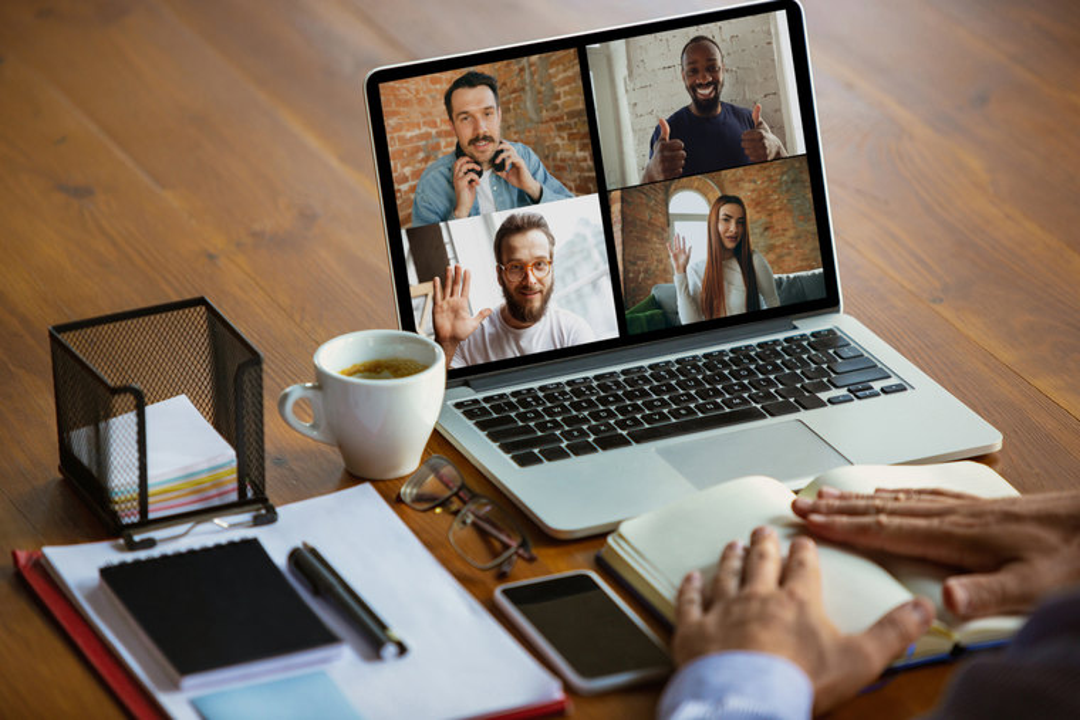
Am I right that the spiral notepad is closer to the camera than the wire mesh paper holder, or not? Yes.
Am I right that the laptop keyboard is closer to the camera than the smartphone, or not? No.
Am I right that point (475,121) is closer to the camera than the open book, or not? No.
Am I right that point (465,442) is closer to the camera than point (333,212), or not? Yes.
